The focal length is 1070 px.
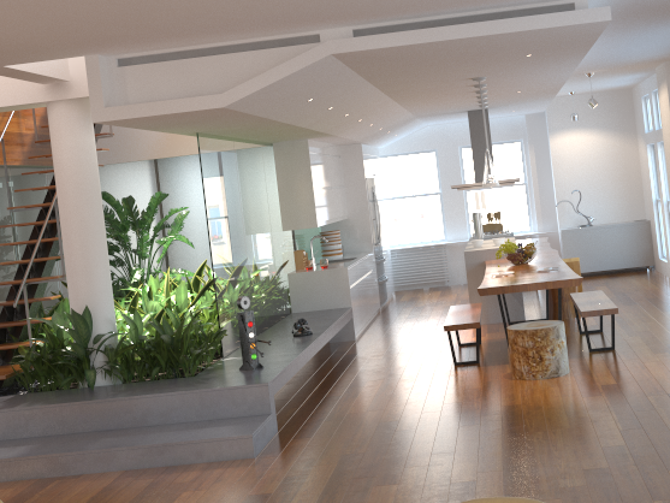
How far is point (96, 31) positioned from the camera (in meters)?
6.21

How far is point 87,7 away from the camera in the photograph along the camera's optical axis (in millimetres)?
5478

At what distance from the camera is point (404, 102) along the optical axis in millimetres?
11449

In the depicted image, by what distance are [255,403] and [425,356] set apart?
9.58ft

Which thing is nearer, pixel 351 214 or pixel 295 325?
pixel 295 325

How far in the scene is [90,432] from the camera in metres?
7.75

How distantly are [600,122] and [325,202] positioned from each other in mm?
5369

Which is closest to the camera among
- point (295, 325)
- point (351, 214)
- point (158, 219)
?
point (295, 325)

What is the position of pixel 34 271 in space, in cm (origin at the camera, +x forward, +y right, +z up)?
(991, -270, -17)

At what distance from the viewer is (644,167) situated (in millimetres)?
15290

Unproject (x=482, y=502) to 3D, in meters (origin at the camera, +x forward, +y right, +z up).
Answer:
(2.99, 0.41, -0.70)

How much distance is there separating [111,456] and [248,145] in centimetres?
434

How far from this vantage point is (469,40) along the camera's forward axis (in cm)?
684

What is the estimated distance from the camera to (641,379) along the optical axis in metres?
7.85

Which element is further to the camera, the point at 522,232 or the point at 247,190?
the point at 522,232

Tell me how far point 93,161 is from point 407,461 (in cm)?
363

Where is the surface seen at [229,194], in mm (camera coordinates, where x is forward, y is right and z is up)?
(9784, -954, 522)

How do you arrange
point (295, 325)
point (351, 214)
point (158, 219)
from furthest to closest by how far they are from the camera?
point (351, 214) → point (158, 219) → point (295, 325)

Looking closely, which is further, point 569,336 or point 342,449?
point 569,336

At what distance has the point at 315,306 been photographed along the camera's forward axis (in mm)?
11897

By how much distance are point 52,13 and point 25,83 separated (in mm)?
2917

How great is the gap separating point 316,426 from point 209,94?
8.07 ft

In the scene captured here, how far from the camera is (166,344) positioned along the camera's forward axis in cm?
820
